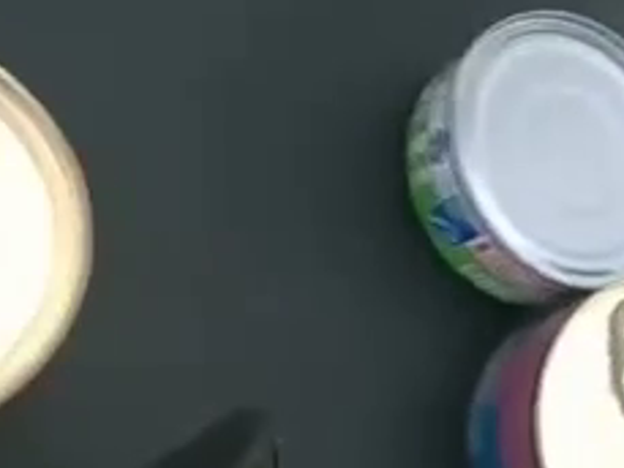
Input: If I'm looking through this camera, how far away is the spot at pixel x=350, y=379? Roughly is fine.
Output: 24 cm
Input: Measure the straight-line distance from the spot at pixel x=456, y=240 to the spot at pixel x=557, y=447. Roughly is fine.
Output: 7 cm
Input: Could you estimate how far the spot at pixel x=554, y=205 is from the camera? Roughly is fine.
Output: 24 cm
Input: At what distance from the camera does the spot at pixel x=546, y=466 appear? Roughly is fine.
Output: 20 cm
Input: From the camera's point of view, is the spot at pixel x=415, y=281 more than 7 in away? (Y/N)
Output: Y
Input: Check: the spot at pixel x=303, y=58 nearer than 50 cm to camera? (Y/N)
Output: Y
